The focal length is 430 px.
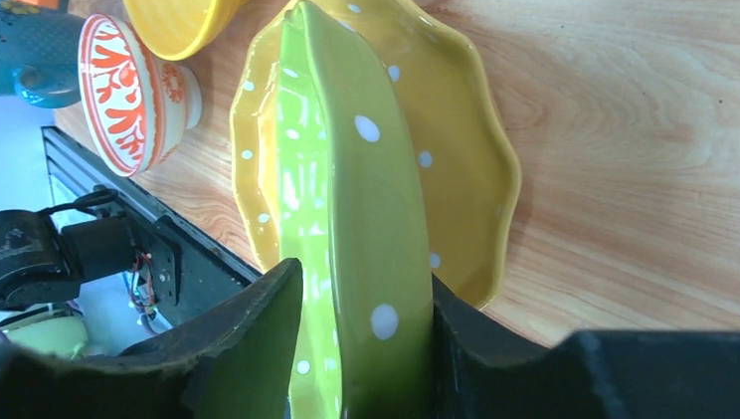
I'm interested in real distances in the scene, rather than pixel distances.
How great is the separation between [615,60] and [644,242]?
0.224 ft

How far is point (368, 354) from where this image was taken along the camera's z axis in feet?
0.315

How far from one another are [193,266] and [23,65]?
0.718 ft

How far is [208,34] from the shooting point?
236 mm

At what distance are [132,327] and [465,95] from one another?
568 mm

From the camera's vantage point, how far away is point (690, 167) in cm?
14.6

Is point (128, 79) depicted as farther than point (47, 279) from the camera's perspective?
No

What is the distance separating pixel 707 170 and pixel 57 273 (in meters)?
0.481

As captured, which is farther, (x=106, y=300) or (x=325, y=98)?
(x=106, y=300)

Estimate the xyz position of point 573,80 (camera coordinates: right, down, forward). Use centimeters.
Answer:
(7.8, -5.0, 16.4)

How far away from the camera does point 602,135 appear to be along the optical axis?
0.162m

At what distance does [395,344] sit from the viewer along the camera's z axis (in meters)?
0.098

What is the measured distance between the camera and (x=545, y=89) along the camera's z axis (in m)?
0.172

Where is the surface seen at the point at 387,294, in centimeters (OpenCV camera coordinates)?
(0.4, 2.0, 10.0)

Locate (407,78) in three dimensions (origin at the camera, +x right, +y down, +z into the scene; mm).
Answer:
(17, -61, 200)

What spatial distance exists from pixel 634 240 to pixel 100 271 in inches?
18.45

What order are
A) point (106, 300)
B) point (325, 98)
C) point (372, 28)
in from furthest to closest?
1. point (106, 300)
2. point (372, 28)
3. point (325, 98)

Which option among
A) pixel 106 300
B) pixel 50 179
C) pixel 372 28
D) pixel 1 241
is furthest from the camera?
pixel 50 179

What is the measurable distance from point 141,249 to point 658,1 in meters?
0.480

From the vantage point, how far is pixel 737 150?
13.8 cm

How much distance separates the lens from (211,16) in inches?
8.85

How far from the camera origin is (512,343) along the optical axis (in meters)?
0.076

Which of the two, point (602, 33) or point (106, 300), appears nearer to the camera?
point (602, 33)
